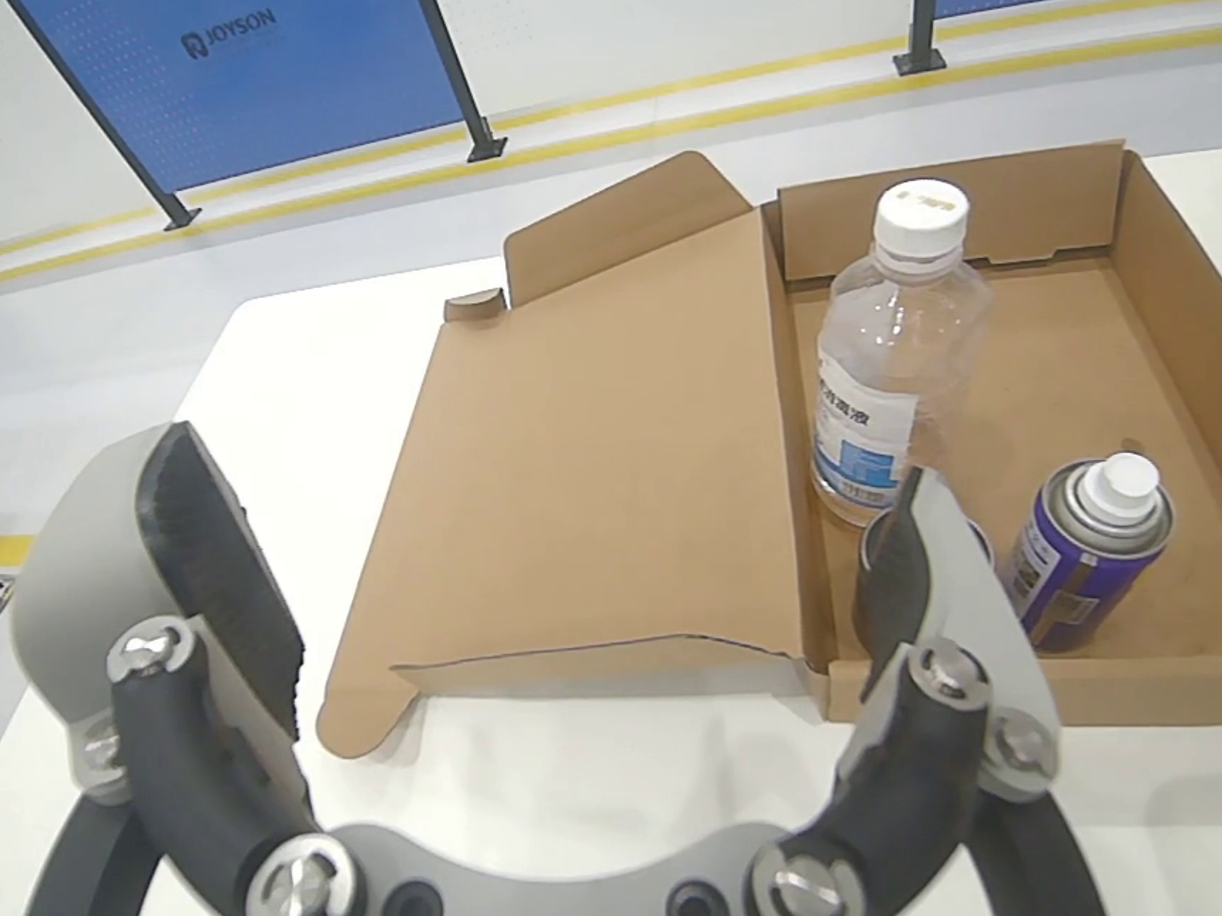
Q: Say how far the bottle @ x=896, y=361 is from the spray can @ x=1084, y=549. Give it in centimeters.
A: roughly 9.3 centimeters
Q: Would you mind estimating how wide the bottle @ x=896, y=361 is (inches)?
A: roughly 2.3 inches
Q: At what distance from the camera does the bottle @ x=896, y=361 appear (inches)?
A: roughly 10.3 inches
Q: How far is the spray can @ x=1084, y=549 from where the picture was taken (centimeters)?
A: roughly 23.7 centimeters
